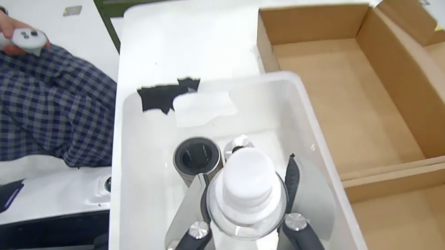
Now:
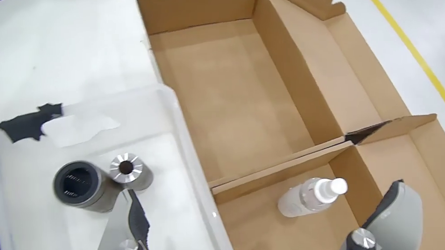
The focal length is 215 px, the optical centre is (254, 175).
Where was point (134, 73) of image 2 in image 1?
[244, 76]
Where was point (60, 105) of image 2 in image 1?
[198, 81]
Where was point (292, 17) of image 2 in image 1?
[402, 35]
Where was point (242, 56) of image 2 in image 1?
[346, 69]
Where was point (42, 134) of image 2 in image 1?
[171, 107]
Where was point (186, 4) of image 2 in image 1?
[301, 19]
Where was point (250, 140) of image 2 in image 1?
[356, 149]
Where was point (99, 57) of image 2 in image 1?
[215, 60]
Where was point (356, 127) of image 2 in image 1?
out of view
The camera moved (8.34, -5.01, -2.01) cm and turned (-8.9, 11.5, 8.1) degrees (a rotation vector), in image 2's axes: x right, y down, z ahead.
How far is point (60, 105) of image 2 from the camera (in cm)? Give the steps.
Same point in image 1: (198, 81)
Lens distortion: too large to triangulate
Estimated depth ≈ 21.4 cm
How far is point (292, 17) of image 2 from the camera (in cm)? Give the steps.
Same point in image 1: (402, 35)
Lens distortion: too large to triangulate
Estimated depth ≈ 38.0 cm
